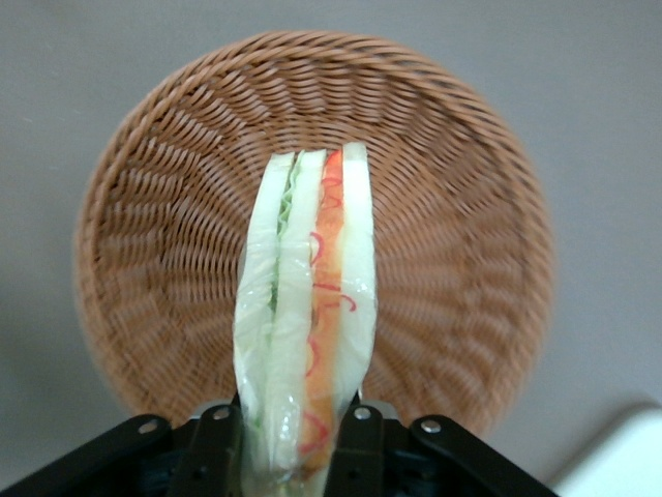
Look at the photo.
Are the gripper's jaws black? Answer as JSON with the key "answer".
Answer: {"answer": "yes"}
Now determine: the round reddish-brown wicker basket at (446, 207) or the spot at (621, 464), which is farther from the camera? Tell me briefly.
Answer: The more distant is the spot at (621, 464).
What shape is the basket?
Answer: Round
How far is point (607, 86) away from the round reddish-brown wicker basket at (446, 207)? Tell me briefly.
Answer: Around 0.142 m, point to point.
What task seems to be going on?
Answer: The gripper seems to be placing a sandwich into a basket or picking it up from there.
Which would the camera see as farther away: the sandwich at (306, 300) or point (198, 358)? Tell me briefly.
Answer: Point (198, 358) is further.
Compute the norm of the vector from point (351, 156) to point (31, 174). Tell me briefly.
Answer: Roughly 0.258 m in a straight line.
